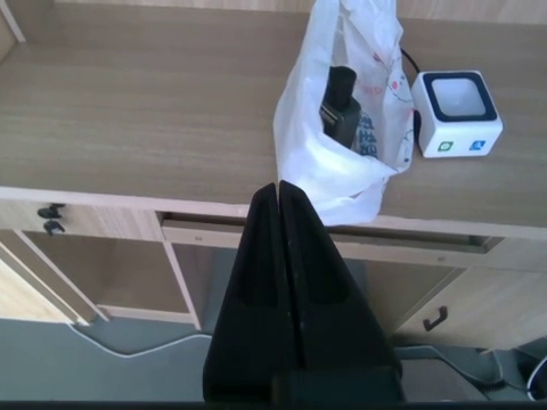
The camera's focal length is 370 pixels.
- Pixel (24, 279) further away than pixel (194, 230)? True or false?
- true
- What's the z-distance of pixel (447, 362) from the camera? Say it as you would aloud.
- one hundred nine centimetres
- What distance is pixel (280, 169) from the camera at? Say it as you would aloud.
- forty-four centimetres
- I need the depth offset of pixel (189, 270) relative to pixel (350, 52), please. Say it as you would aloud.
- twenty centimetres
